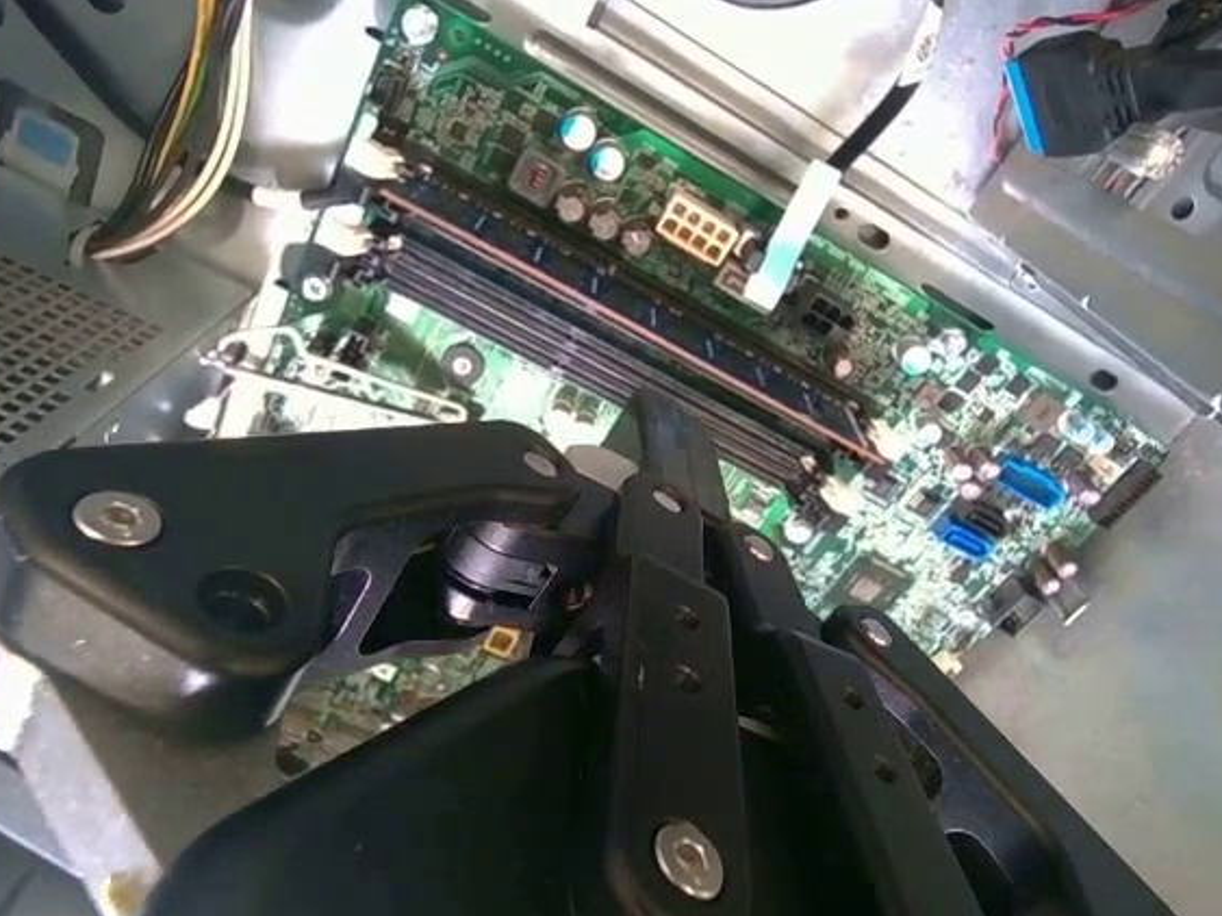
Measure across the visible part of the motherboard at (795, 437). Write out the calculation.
Actual span ≈ 23.6 cm
Edges: (362, 218), (1080, 582)
Span in the image = √((1080 - 362)² + (582 - 218)²) = 805 px
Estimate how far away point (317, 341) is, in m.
0.233
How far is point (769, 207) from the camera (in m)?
0.217
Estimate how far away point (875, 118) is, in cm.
20.5
